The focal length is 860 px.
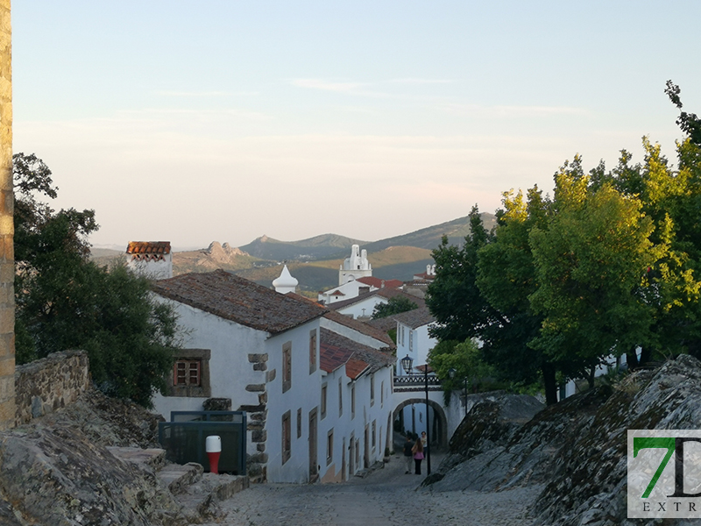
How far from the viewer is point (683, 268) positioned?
2301 centimetres

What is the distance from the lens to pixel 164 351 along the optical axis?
2090 centimetres

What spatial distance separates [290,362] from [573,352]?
8613 millimetres

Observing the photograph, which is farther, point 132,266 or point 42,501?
point 132,266

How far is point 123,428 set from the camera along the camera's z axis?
17.2 metres

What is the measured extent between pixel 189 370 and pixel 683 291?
13.5 meters

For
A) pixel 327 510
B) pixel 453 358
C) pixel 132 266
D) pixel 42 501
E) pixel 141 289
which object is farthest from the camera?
pixel 453 358

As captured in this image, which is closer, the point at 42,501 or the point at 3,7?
the point at 42,501

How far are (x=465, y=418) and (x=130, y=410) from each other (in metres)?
18.0

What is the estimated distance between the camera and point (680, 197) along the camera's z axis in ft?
84.9

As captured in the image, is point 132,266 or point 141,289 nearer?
point 141,289

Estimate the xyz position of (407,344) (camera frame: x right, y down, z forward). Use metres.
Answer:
(4.49, 6.34, 67.06)

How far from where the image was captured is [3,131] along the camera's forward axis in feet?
37.8

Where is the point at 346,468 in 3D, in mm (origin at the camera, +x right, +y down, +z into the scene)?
(-164, 8616, 35969)

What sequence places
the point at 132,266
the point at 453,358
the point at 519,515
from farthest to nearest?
the point at 453,358 > the point at 132,266 > the point at 519,515

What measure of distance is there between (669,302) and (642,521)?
1533cm

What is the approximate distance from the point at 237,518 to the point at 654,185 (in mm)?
18539

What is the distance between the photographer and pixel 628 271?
21.6 m

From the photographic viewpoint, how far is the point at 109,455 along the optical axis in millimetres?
9565

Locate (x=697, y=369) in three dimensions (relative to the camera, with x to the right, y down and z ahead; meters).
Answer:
(4.90, 1.50, 12.12)

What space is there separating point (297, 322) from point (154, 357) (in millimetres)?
6473

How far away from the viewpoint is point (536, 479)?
1430cm

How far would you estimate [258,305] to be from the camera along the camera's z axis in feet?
87.8
